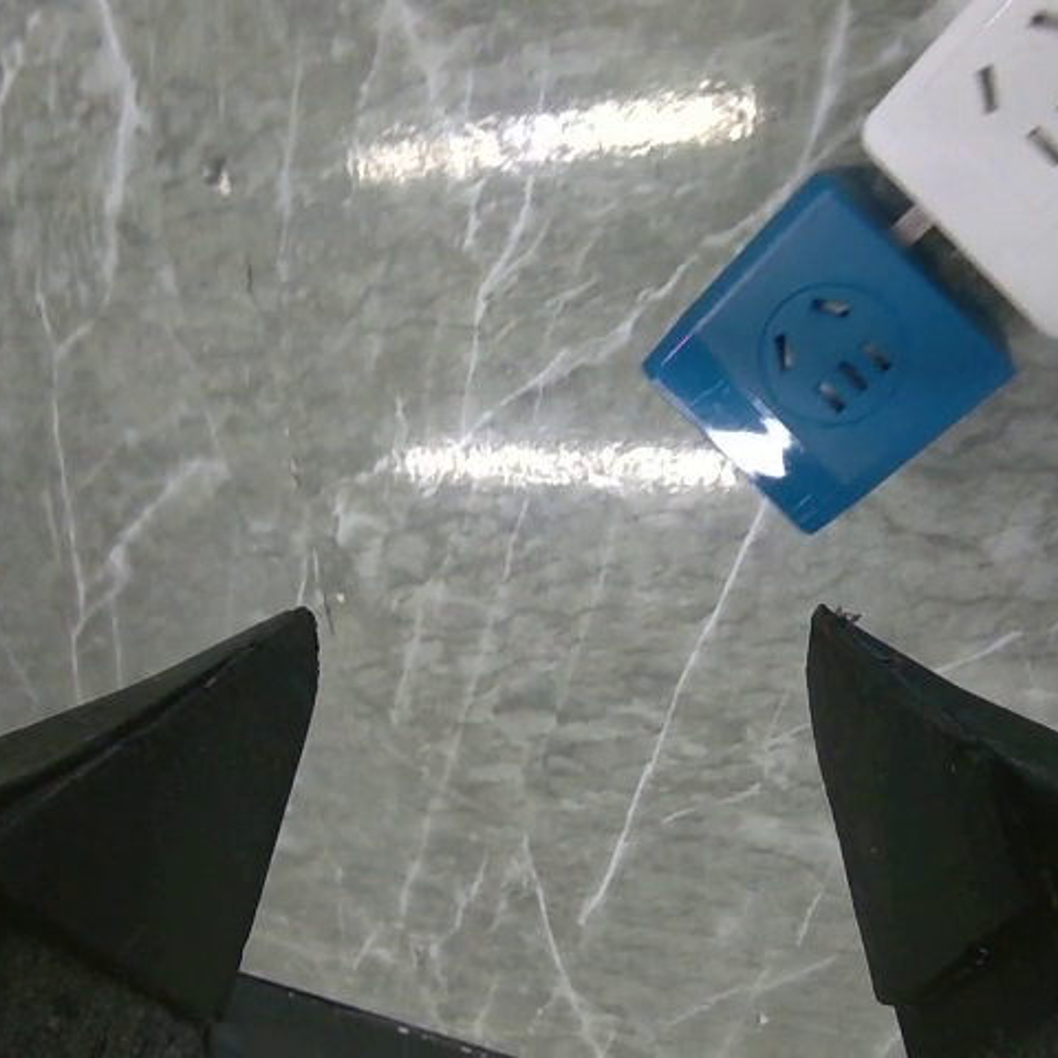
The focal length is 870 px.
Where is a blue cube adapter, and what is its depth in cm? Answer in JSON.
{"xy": [823, 362], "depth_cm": 18.8}
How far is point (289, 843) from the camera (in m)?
0.43
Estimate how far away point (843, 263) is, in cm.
17.9
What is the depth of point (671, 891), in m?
0.35
